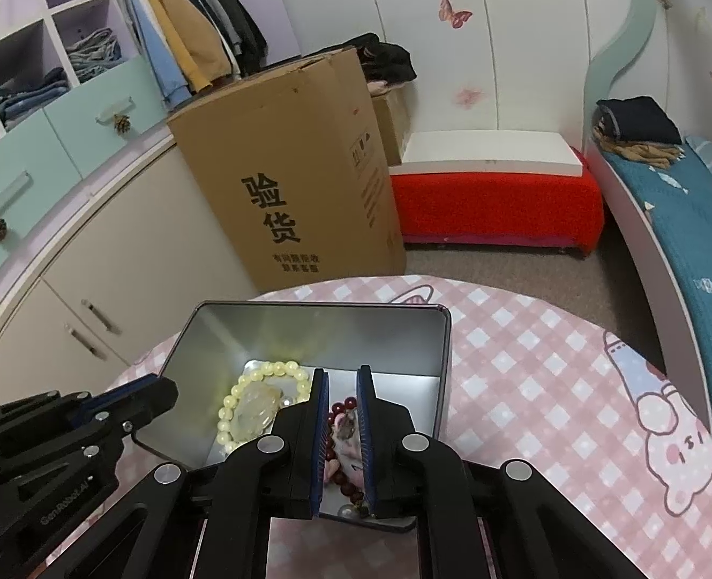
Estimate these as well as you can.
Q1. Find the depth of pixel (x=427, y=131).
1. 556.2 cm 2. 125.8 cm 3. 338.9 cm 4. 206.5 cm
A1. 2.

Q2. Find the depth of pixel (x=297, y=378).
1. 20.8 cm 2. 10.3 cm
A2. 1.

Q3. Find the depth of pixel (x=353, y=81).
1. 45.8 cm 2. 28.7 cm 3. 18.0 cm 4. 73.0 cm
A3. 4.

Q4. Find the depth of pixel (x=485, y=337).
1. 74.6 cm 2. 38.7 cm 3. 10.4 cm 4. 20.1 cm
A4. 4.

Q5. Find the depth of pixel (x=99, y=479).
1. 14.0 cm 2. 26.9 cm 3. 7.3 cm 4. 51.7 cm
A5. 3.

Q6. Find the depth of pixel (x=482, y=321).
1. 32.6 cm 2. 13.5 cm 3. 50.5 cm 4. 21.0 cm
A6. 4.

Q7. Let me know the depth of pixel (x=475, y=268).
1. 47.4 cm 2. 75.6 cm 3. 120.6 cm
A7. 3.

